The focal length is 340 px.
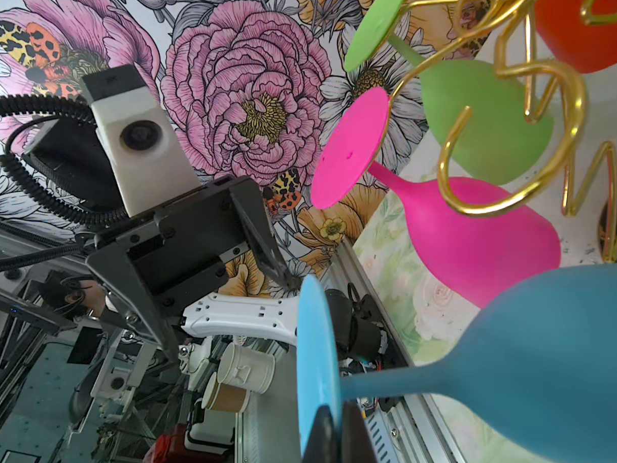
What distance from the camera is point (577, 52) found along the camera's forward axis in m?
0.250

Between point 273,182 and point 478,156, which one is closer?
point 478,156

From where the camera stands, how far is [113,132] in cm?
19.1

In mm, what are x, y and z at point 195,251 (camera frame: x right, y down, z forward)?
(-81, 14, 260)

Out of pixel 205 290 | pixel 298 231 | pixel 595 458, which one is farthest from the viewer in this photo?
pixel 298 231

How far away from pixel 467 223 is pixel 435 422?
31.8 centimetres

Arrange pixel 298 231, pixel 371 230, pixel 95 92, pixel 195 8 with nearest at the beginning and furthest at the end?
pixel 95 92
pixel 195 8
pixel 371 230
pixel 298 231

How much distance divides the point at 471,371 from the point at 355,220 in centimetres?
70.6

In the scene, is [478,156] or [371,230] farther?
[371,230]

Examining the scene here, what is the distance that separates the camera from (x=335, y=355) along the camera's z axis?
0.092 metres

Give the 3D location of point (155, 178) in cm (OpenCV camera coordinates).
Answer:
(-9.6, -3.1, 22.5)

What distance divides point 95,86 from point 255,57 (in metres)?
0.514

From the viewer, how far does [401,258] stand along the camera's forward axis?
0.609 metres

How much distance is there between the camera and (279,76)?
66.7 centimetres

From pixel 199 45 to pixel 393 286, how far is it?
1.744 feet

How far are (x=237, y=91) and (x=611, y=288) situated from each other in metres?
0.660

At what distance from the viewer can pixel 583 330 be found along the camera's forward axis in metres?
0.110

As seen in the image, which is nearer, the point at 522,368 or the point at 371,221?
the point at 522,368

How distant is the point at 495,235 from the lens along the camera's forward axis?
21.6cm

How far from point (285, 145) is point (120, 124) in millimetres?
550

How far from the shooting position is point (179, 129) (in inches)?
26.82

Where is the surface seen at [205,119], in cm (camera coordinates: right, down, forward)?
(-19.6, -20.2, 68.0)

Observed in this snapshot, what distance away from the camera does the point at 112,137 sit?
0.192m
